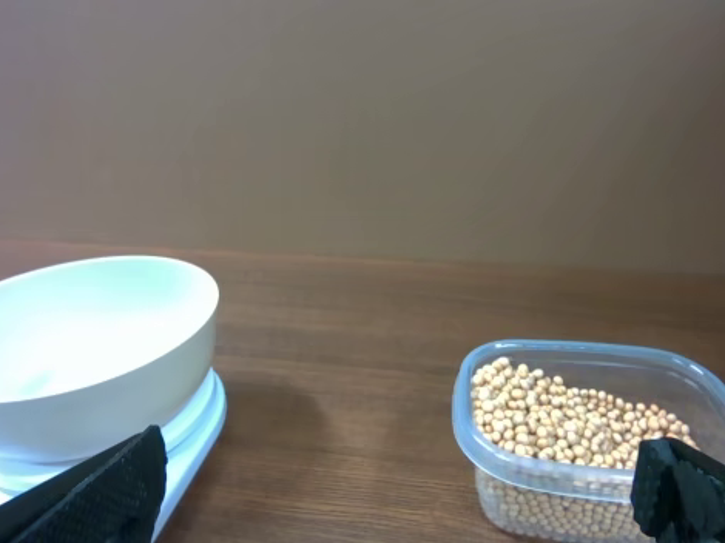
Prompt: In a left-right mirrored copy of this photo, which side shows the white bowl at (65, 355), right or left? Format: JSON
Response: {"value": "right"}

Prompt: In a per-half count of items, which half's total, right or left, does the white bowl at (65, 355) add to? Format: JSON
Response: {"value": "left"}

